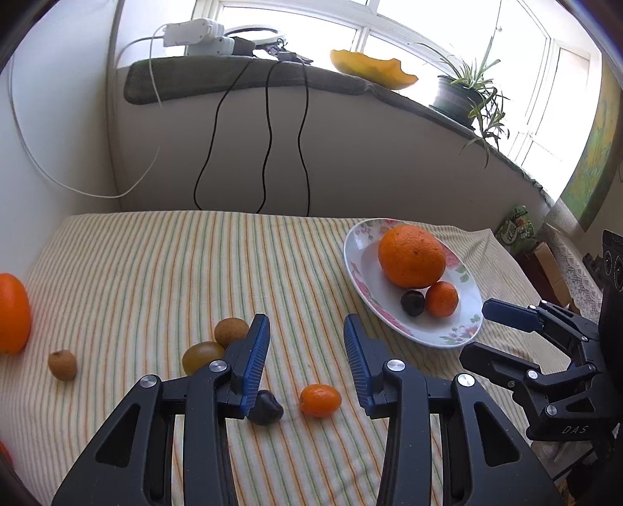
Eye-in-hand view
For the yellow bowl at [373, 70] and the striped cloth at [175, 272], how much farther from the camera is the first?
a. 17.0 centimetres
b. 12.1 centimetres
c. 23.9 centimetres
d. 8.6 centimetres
b.
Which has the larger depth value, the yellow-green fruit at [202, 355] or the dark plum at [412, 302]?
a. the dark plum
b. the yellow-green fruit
a.
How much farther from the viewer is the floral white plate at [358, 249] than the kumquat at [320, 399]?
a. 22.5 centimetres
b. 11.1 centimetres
b.
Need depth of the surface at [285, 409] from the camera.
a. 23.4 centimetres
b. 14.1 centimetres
b.
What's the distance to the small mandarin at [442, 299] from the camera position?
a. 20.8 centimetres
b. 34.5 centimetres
a.
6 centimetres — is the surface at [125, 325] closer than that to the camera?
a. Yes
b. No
b.
